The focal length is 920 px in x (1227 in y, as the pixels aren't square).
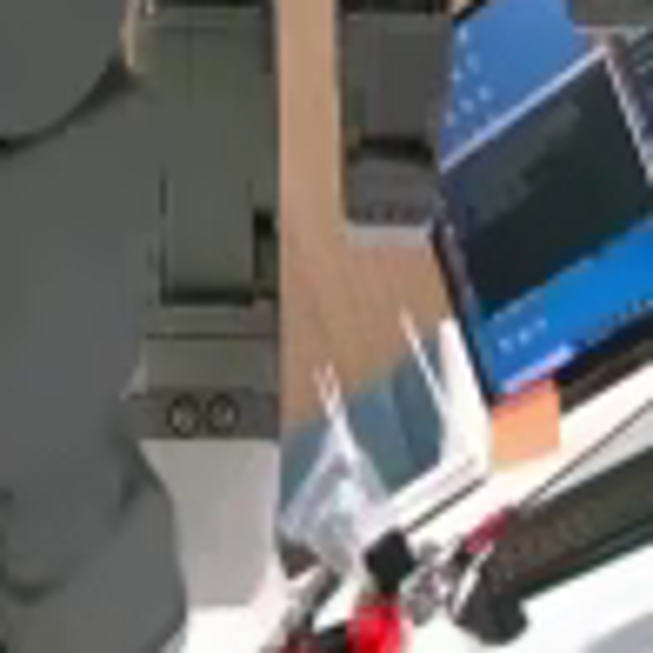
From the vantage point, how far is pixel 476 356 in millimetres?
986

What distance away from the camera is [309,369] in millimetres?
2799

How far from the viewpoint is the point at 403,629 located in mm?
852

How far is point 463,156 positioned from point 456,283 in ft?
0.34

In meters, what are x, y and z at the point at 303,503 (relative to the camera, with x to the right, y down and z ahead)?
(-0.026, 0.150, 1.028)

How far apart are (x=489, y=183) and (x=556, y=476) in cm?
26.0

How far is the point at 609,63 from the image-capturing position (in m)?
0.91

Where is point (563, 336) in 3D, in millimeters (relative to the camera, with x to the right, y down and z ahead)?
(245, 8, 941)

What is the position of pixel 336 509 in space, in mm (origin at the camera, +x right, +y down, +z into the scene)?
(12, 157, 1041)

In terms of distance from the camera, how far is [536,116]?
0.95 m

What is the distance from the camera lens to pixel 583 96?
3.034 feet

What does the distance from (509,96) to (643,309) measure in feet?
0.71

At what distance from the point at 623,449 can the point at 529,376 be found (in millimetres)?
113

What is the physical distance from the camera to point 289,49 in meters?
2.75

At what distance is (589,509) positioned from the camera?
2.646ft

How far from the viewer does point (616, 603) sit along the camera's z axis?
2.130ft
